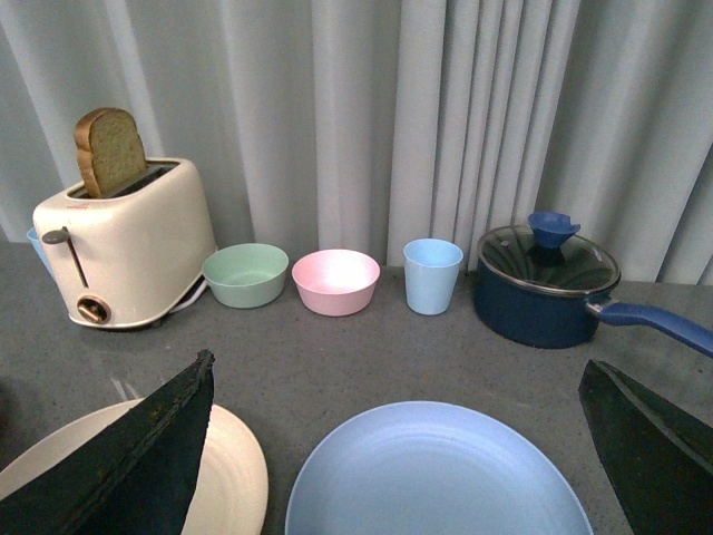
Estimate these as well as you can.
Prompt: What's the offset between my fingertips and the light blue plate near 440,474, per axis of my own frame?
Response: right: 64 mm; down: 273 mm; forward: 168 mm

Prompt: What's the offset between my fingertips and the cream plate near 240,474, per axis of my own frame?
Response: left: 105 mm; down: 257 mm; forward: 157 mm

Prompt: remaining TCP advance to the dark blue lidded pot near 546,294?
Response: 339 mm

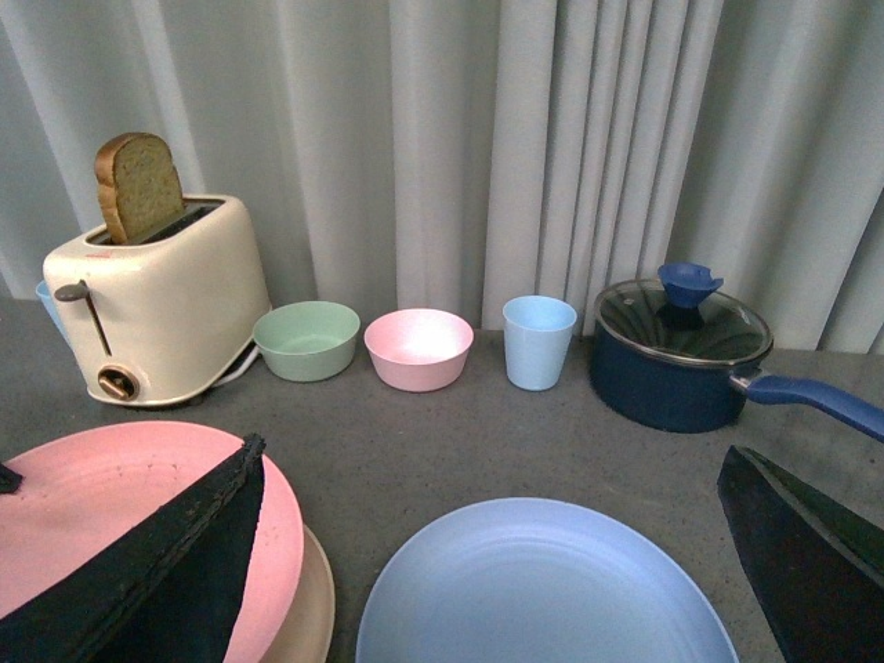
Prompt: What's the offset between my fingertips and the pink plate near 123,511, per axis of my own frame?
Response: left: 244 mm; down: 243 mm; forward: 208 mm

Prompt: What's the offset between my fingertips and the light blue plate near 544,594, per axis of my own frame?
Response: right: 62 mm; down: 272 mm; forward: 162 mm

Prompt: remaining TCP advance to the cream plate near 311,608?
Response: 140 mm

